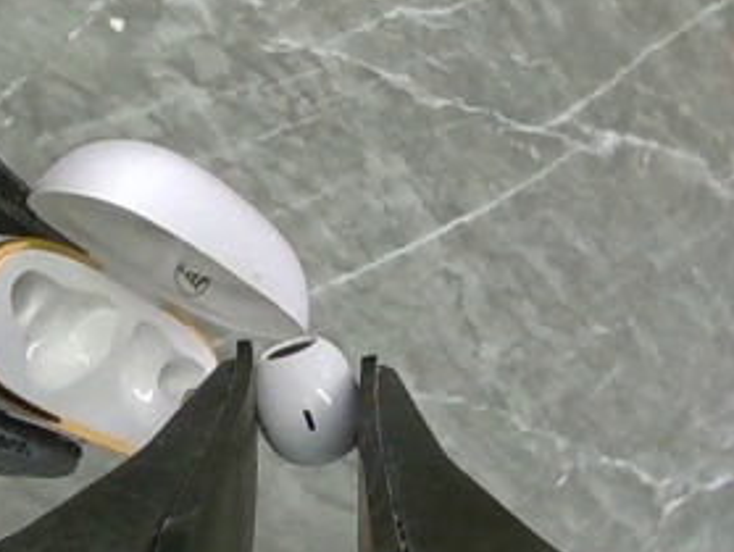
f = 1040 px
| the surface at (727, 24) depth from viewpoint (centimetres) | 62.7 |
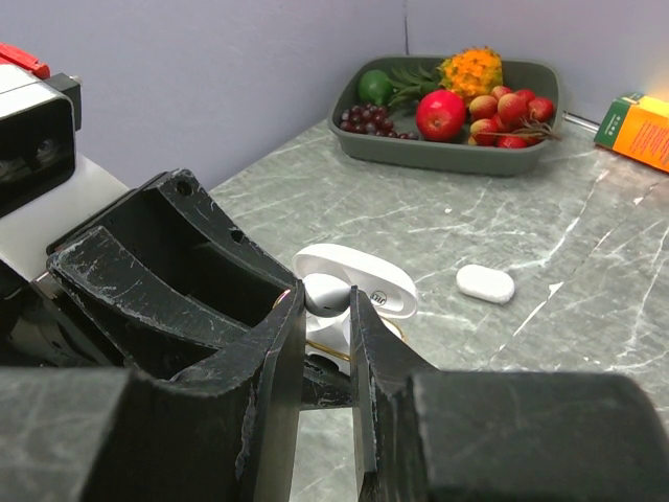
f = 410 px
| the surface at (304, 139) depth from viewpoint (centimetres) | 75.5 |
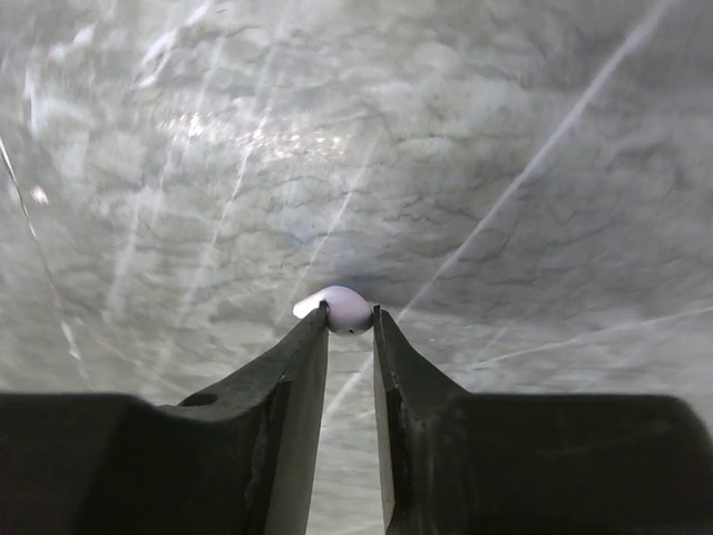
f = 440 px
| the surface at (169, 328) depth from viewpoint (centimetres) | 18.8 |
